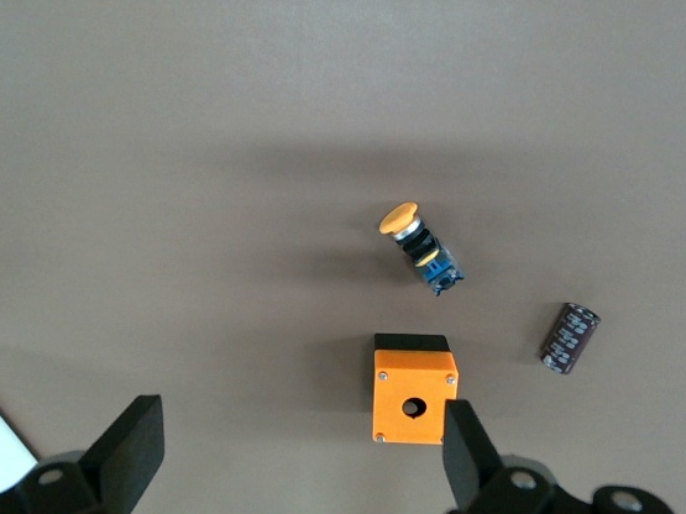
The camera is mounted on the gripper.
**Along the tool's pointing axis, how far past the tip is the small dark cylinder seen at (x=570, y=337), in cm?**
In the pointing direction, the distance still to close between the jaws and the small dark cylinder seen at (x=570, y=337) is 26.3 cm.

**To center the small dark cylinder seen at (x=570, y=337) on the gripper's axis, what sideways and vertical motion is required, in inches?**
In gripper coordinates, pointing the fingers straight at the small dark cylinder seen at (x=570, y=337) calls for a shift of 8.8 in right and 2.5 in down.

